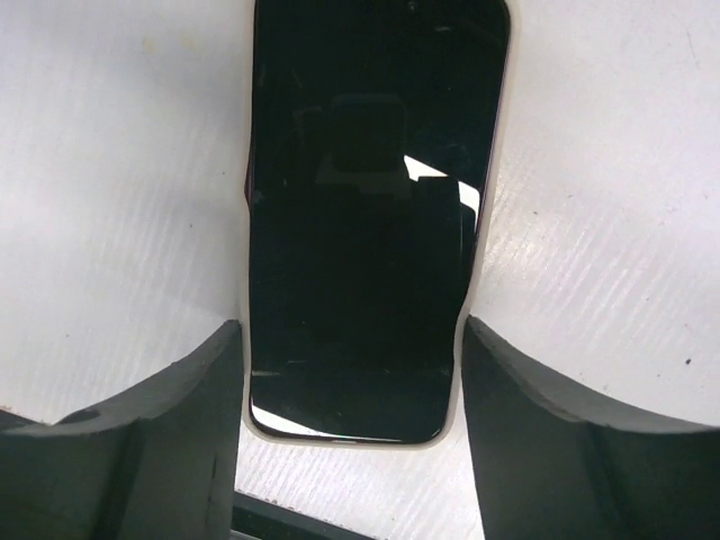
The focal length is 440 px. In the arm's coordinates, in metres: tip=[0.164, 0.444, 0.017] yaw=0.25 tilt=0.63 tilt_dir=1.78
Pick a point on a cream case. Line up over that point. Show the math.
Cream case: at (452, 420)
Where the gripper would land: (357, 327)
Error right in the image ≈ 0.035 m
Error up in the image ≈ -0.040 m
Image right, in the arm's axes = (cos(yaw), sin(yaw)) = (cos(0.25), sin(0.25)) = (0.969, 0.247)
Image up, in the arm's axes = (-sin(yaw), cos(yaw)) = (-0.247, 0.969)
Move = error right × image right + error up × image up = 0.035 × (0.969, 0.247) + (-0.040) × (-0.247, 0.969) = (0.044, -0.030) m
Target = tip + move = (0.164, 0.444) + (0.044, -0.030) = (0.208, 0.414) m
Length of the move = √(0.044² + (-0.030)²) = 0.053 m
Lined up before the move (within 0.02 m)? 0.053 ≥ 0.02, so no
